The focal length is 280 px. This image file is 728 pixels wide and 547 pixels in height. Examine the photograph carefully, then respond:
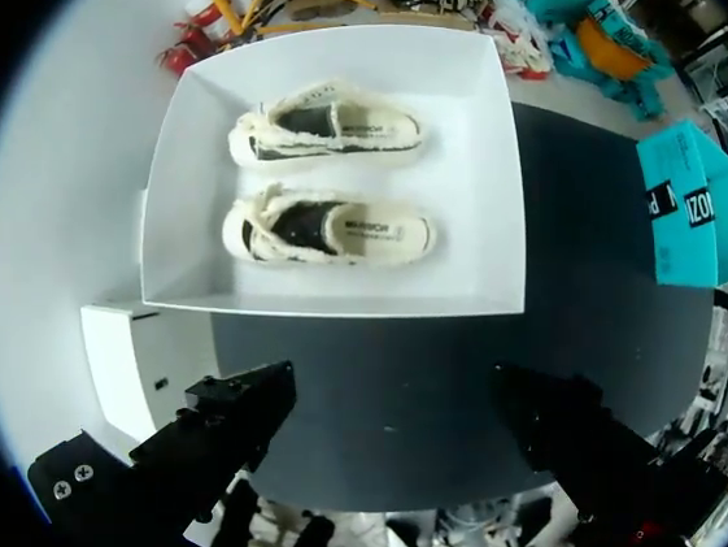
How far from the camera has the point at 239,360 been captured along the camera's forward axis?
0.366 m

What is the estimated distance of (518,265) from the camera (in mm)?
203

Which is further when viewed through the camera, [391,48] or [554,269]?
[554,269]

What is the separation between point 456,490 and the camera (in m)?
0.338

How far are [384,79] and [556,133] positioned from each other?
28.0 centimetres

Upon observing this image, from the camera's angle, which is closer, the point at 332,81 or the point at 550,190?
the point at 332,81

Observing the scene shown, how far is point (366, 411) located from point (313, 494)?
0.221 meters

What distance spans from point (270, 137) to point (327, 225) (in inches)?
5.44

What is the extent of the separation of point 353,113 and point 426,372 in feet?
1.145

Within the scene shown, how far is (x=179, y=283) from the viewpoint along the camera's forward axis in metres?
0.293

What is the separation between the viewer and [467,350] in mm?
335

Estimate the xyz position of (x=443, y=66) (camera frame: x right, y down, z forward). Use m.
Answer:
(0.090, -0.256, 0.259)

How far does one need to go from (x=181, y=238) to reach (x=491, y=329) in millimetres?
421

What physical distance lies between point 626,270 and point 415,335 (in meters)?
0.383

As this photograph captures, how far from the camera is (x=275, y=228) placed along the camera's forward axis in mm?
291

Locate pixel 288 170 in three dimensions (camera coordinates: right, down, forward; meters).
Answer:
(-0.106, -0.139, 0.350)

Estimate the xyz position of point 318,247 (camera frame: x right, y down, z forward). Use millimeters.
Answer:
(-47, -26, 279)

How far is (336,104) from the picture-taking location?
27.5 cm

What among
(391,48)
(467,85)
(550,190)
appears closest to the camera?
(391,48)

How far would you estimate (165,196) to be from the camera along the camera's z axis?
0.828 feet

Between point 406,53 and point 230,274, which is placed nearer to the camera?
point 406,53

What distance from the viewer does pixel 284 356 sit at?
14.12 inches

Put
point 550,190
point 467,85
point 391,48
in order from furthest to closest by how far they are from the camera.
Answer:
point 550,190 > point 467,85 > point 391,48
